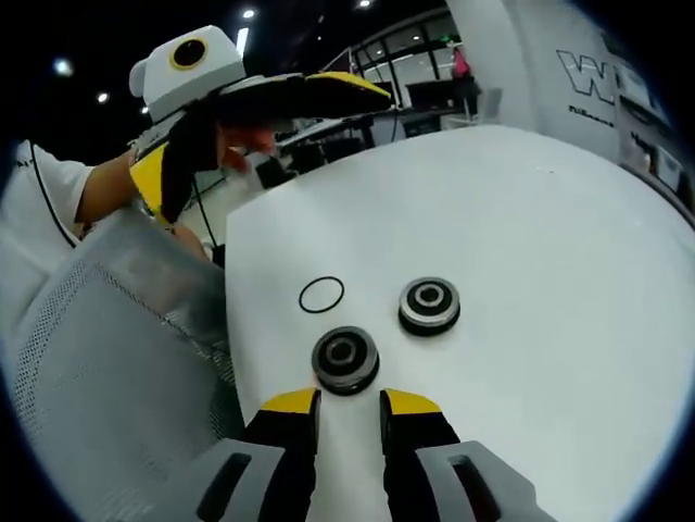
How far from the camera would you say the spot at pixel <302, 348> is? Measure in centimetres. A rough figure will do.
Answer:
About 17 centimetres from the camera.
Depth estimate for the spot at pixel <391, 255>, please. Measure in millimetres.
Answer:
About 220 millimetres.
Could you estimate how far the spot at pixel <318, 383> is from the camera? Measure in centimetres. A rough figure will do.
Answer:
It's 14 centimetres away.
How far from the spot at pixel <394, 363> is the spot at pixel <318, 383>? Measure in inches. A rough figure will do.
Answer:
About 2 inches apart.
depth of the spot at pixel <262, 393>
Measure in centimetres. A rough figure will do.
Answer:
Depth: 14 centimetres.
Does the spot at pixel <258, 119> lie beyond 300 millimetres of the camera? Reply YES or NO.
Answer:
NO
